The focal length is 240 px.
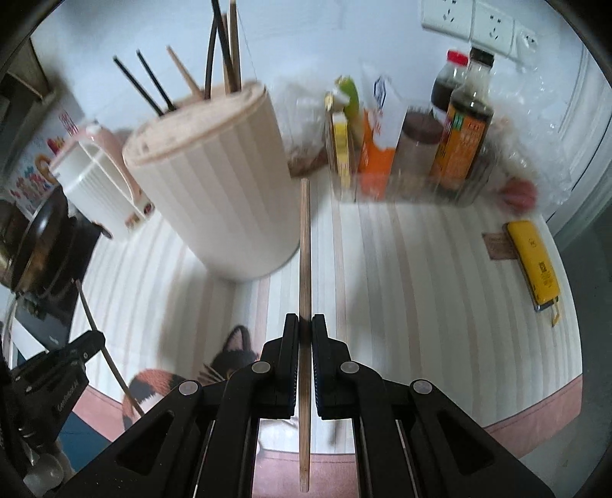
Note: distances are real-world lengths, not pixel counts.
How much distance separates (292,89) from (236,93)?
169 millimetres

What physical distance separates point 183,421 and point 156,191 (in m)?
0.166

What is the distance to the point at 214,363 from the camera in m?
0.251

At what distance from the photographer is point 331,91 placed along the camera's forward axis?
24.0 cm

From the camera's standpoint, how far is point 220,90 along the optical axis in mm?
177

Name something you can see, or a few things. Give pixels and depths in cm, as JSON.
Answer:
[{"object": "holder", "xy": [214, 184], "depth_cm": 15.8}]

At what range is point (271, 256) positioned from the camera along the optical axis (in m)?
0.267

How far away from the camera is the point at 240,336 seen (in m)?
0.265

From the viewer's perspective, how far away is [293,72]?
0.279m

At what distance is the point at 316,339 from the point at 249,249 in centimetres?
15.6

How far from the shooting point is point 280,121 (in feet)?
1.154

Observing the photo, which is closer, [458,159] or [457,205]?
[458,159]

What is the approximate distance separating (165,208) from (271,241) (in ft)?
0.377

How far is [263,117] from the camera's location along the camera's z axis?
15.6 centimetres

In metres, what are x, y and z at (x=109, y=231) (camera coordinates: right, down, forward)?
(-0.374, -0.057, 0.327)

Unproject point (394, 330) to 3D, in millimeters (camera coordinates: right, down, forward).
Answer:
(101, 79, 250)

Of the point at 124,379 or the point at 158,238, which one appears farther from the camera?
the point at 158,238

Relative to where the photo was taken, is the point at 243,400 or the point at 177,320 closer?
the point at 243,400
